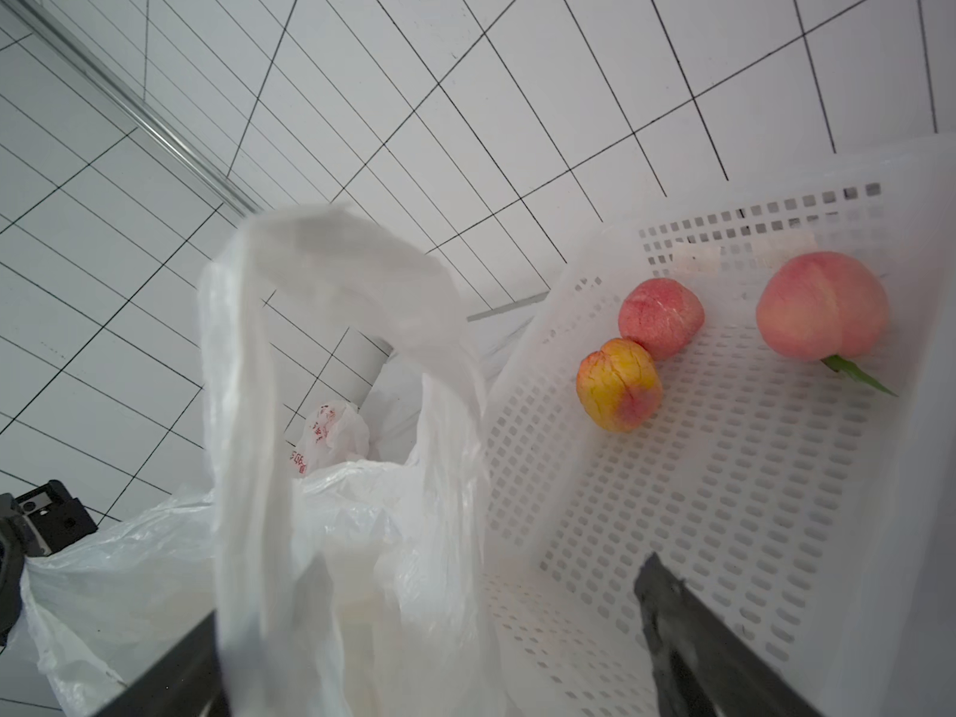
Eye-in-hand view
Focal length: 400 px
Relative to my fingers, the round pink peach seen at (823, 307) is on my right.
The gripper's remaining advance to be level with the round pink peach seen at (823, 307) is 17.4 centimeters.
Measured from the camera, the yellow-red peach seen at (619, 384) is 32.9 centimeters away.
Relative to the end effector, the yellow-red peach seen at (619, 384) falls on the right.
